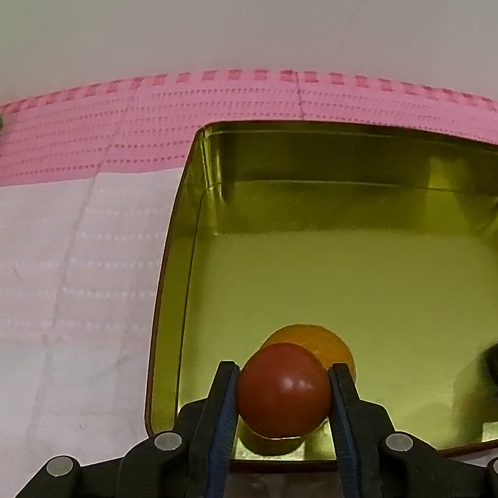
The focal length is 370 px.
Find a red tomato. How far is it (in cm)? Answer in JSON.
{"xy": [284, 393], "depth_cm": 10.1}
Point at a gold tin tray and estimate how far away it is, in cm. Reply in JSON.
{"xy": [419, 244], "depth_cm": 21.3}
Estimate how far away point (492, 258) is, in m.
0.211
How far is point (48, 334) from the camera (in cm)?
16.7
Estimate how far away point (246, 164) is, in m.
0.216
